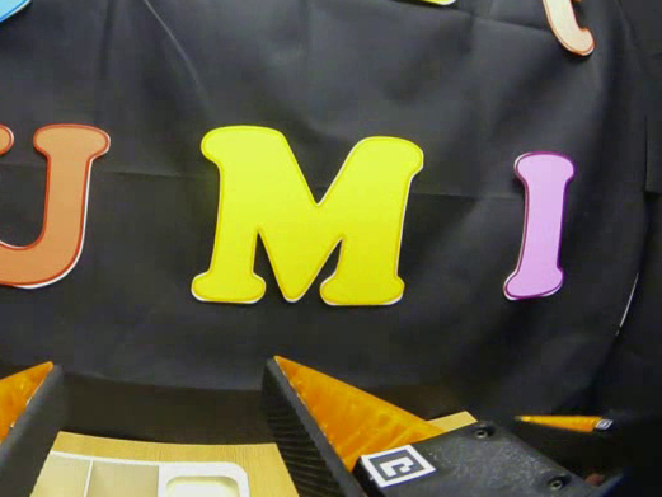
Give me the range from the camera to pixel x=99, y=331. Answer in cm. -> Roughly 57.3 cm
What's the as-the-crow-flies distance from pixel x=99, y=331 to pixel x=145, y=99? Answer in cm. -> Roughly 44.4 cm
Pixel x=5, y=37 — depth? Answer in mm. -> Roughly 418 mm
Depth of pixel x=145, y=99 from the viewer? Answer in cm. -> Roughly 53.7 cm
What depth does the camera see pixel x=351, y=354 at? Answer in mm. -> Roughly 692 mm
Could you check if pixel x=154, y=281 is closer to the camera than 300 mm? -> No
